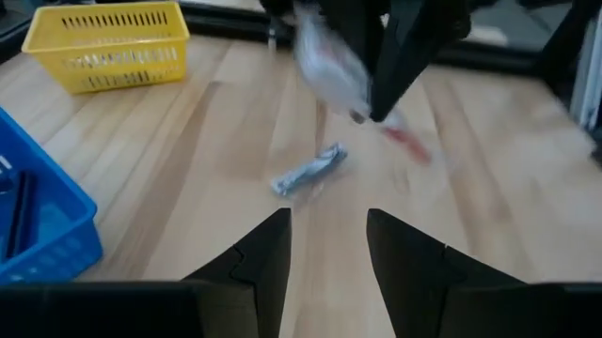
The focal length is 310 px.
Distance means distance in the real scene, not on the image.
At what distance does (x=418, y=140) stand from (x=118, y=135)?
1.025 ft

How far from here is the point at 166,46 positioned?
0.332 metres

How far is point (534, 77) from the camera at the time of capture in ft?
1.518

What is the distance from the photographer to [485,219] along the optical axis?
27.1 centimetres

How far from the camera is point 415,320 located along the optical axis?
0.236 feet

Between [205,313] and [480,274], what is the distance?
0.053 metres

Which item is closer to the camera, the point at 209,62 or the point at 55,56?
the point at 55,56

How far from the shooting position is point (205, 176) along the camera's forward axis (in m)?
0.276

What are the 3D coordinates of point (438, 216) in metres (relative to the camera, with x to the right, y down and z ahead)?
(0.120, 0.039, 0.269)

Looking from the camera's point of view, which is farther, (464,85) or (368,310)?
(464,85)

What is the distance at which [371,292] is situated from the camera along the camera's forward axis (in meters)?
0.217

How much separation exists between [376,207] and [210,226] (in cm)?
14.2

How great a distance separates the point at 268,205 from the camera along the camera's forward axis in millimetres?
260

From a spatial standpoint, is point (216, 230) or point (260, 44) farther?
point (260, 44)

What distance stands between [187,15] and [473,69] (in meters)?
0.451

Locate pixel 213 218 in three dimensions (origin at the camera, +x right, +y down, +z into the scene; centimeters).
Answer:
(-7.3, 3.8, 24.7)

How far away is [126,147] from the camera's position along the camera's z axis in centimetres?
29.0
